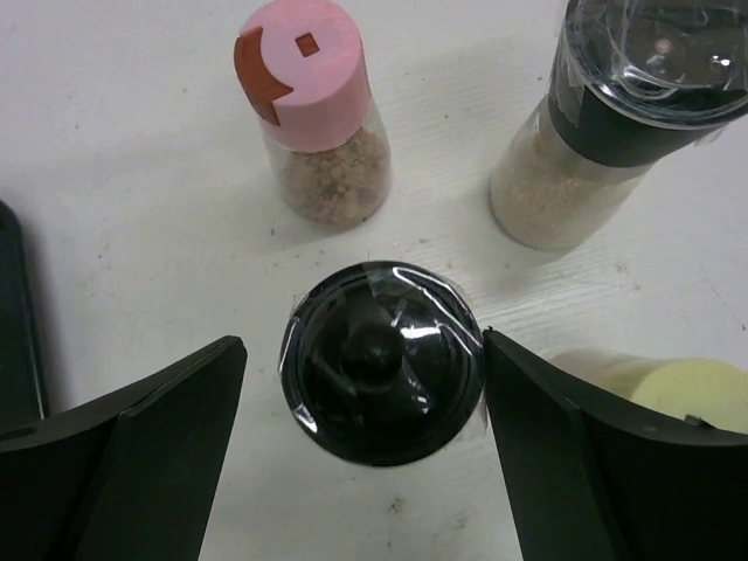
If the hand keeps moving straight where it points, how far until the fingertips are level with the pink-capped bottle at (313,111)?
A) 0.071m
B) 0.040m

A)

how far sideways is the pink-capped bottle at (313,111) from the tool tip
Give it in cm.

Left: 1.7cm

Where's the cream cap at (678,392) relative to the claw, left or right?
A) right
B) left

A)

